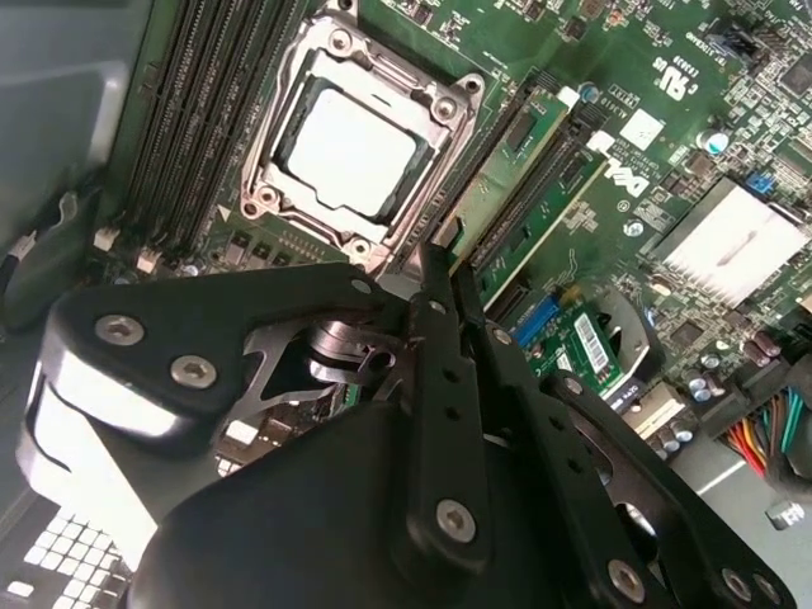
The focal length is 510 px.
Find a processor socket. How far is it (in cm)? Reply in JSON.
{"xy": [362, 138], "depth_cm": 20.1}
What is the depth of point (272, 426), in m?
0.274
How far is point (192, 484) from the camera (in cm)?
7.1
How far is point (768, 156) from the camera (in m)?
0.201
